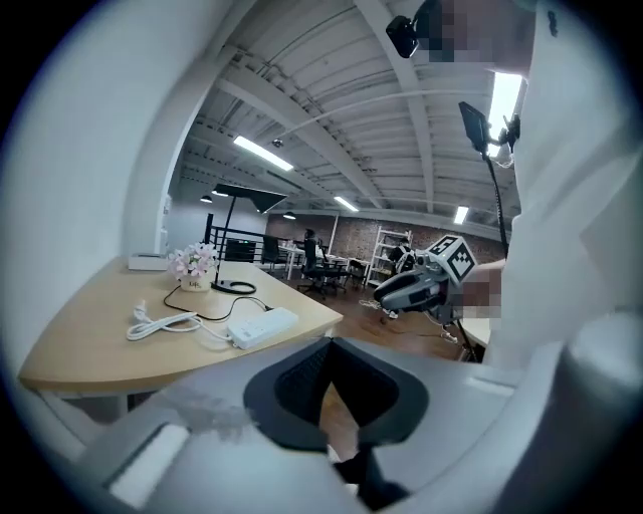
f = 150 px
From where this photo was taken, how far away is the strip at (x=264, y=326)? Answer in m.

Roughly 0.398 metres.

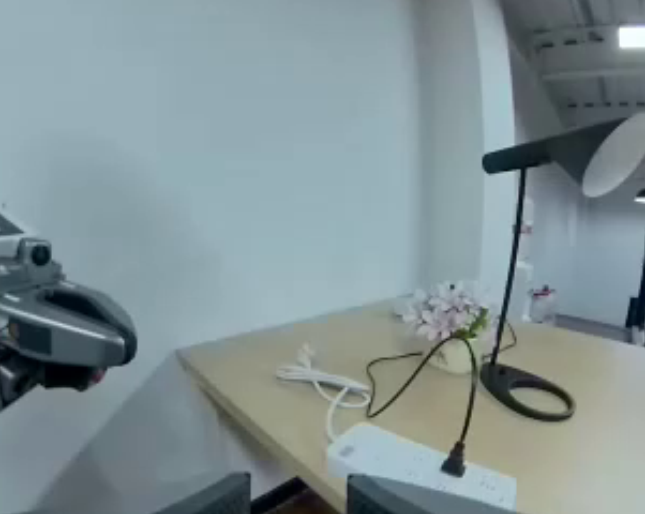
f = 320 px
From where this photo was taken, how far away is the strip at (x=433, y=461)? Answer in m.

Roughly 0.333 metres.

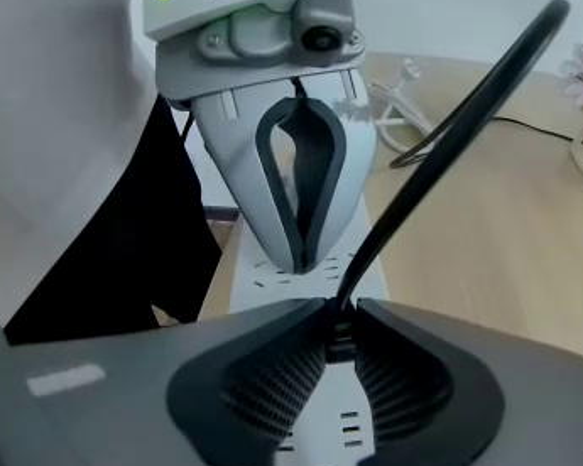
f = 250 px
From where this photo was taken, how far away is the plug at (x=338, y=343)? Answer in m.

Roughly 0.117 metres.

